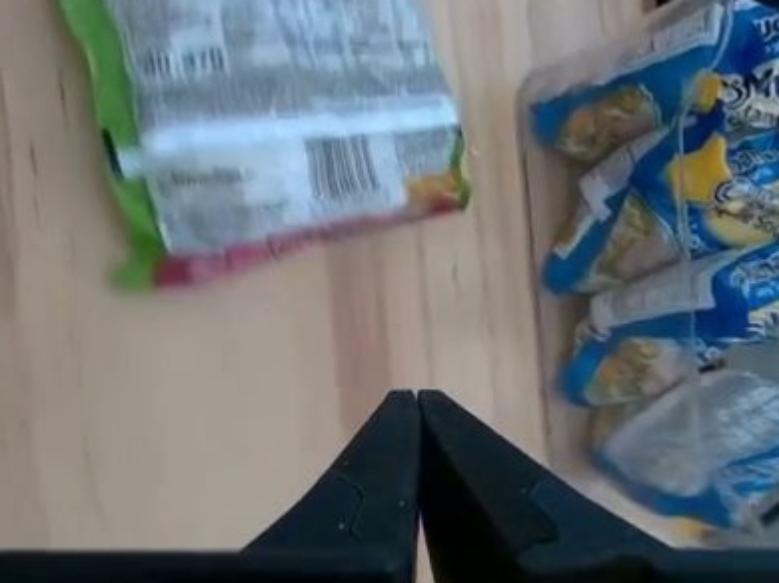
Would you say the packet at (728, 448) is left or right of the gripper? Right.
Say whether I should move up or down, in my camera's view, to point at the packet at (728, 448). Down.
How deep is the packet at (728, 448) relative to the fingertips, in the gripper's pointing direction? No need to be exact. 17 centimeters.
